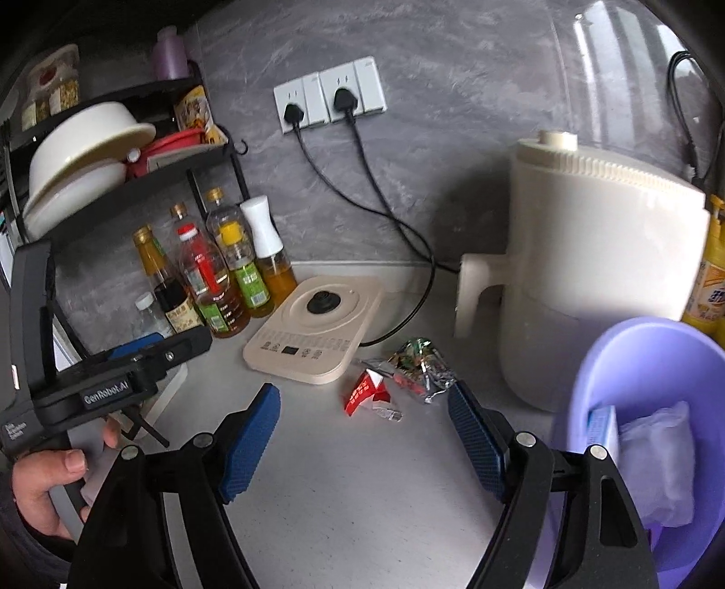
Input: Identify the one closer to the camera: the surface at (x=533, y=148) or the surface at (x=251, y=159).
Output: the surface at (x=533, y=148)
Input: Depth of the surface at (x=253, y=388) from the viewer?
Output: 36.5 cm
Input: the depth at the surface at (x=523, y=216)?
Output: 19.5 cm
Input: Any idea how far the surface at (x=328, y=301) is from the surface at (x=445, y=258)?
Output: 20.1 cm
